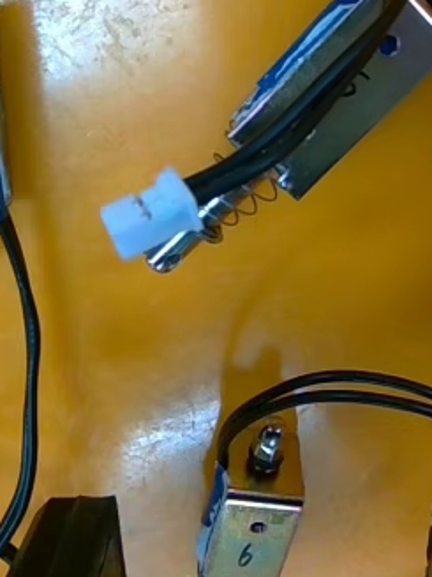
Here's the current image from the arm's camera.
Operator: What distance separates the surface at 113,120 from the camera?
[a] 10.6cm
[b] 15.2cm
[c] 7.3cm
Robot: a
Operator: How far back from the lens is the surface at 302,443?
[a] 13.3cm
[b] 9.3cm
Robot: a
Operator: The surface at 113,120 from the surface at 124,297, distance?
[a] 7.3cm
[b] 3.0cm
[c] 4.7cm
[d] 11.3cm
Robot: b
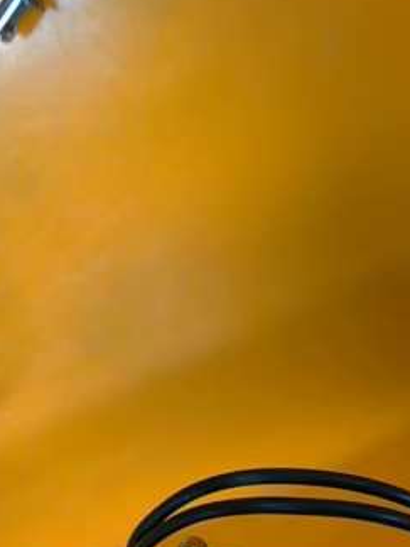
Operator: What distance separates the surface at 366,296 from the camera?
[a] 26.3cm
[b] 17.4cm
Robot: b
Operator: How far back from the lens is the surface at 351,287?
[a] 17.3cm
[b] 37.8cm
[c] 82.6cm
[d] 180.6cm
Robot: a
Operator: The surface at 215,132 from the surface at 366,296, distance?
[a] 22.0cm
[b] 9.2cm
[c] 5.9cm
[d] 14.2cm
Robot: c
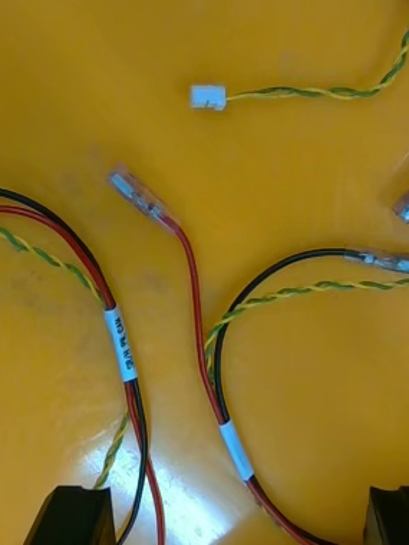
Operator: What distance separates the surface at 125,353 from the camera?
[a] 32.7cm
[b] 16.8cm
Robot: b
Operator: How far back from the lens is the surface at 3,128?
[a] 14.7cm
[b] 9.6cm
Robot: a
Operator: The surface at 6,237 from the surface at 92,307, distance?
[a] 3.1cm
[b] 5.9cm
Robot: a
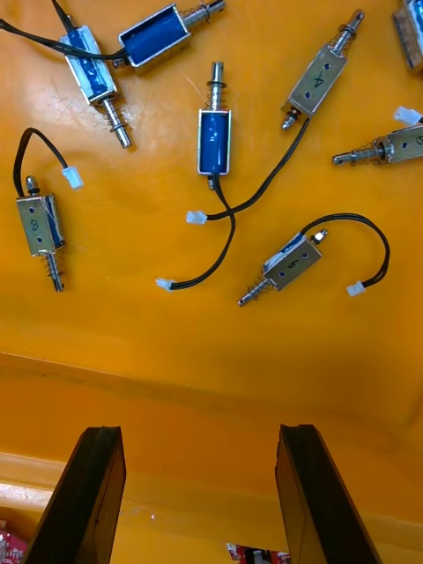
Operator: What distance separates the surface at 388,547 from the camera?
[a] 16.1cm
[b] 30.6cm
[c] 110.7cm
[d] 58.2cm
Robot: a
Operator: How far back from the lens is the surface at 278,275?
[a] 18.1cm
[b] 12.2cm
Robot: a
Operator: The surface at 388,547 from the surface at 48,231, distance?
[a] 35.6cm
[b] 22.4cm
Robot: b
